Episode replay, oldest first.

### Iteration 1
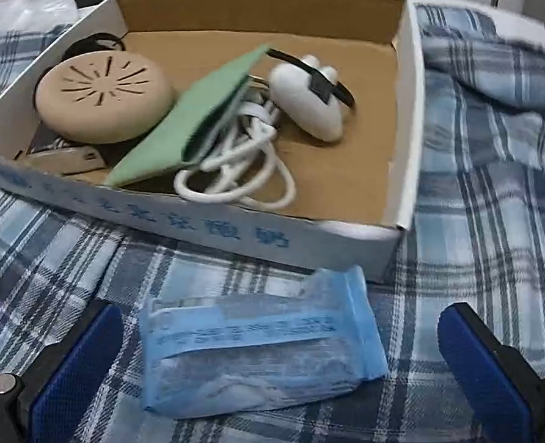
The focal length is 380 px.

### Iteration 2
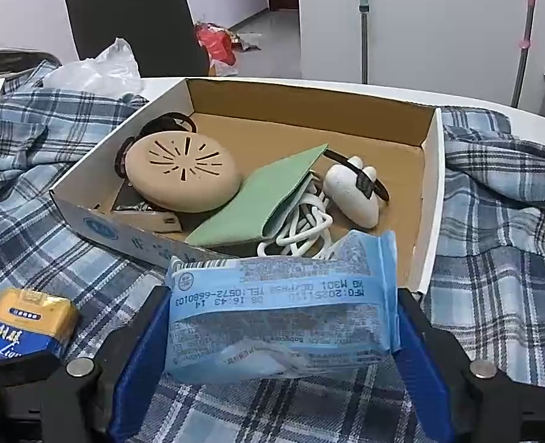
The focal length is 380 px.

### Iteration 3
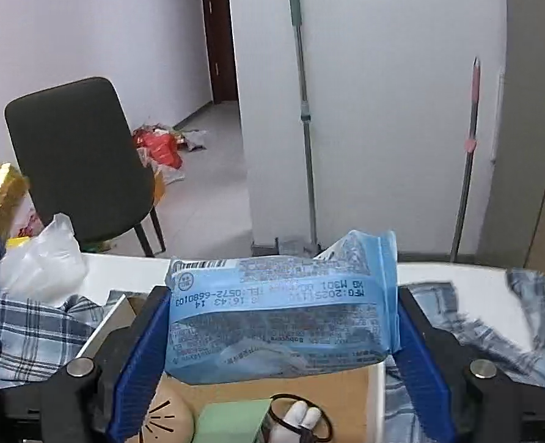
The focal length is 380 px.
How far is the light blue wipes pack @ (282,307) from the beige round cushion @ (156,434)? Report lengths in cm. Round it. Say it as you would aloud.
Twenty centimetres.
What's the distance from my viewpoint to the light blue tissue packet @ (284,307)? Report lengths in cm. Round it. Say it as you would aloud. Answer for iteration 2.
Ten centimetres.
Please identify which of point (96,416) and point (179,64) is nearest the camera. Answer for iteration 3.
Point (96,416).
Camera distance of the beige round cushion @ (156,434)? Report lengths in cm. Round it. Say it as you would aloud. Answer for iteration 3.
Twenty-three centimetres.
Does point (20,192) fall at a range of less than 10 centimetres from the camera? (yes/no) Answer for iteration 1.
No.
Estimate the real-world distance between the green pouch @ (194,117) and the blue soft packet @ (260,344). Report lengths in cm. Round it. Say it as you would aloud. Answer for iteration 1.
Ten centimetres.
